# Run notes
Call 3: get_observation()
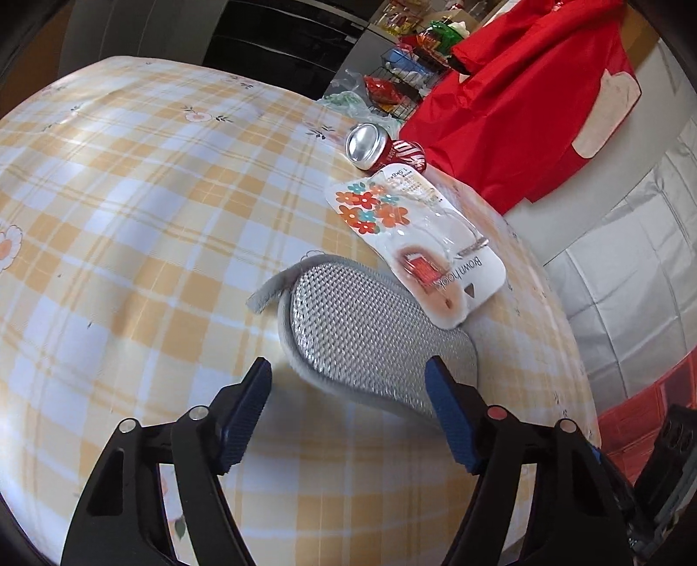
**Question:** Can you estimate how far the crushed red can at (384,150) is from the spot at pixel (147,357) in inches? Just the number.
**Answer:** 10.8

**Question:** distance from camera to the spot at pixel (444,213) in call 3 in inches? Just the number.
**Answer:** 9.2

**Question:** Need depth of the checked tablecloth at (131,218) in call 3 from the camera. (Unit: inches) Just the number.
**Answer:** 4.8

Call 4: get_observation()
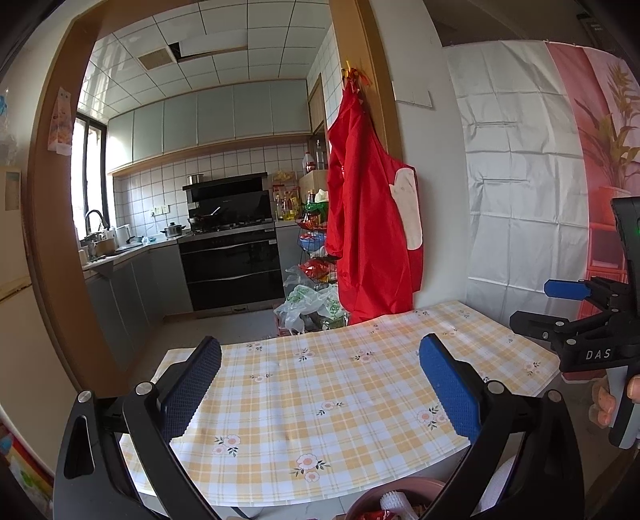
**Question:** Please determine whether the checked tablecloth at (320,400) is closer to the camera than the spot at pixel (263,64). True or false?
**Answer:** true

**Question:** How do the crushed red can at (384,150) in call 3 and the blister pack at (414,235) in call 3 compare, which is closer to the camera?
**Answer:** blister pack

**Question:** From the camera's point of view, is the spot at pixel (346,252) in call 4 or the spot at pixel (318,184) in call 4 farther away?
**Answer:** spot at pixel (318,184) in call 4

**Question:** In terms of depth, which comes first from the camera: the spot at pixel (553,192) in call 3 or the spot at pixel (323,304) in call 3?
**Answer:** spot at pixel (323,304) in call 3

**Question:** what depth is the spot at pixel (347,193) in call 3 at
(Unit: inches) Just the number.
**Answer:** 9.5

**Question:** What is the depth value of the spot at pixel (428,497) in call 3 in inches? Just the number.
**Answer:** 4.9

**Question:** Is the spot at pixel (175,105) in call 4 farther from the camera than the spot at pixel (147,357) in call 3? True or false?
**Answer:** true

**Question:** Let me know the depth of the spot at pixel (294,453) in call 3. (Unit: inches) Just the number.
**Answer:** 4.3

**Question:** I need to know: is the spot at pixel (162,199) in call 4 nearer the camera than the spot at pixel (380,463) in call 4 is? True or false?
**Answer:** false

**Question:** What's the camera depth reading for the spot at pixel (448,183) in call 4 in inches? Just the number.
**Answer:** 33.2

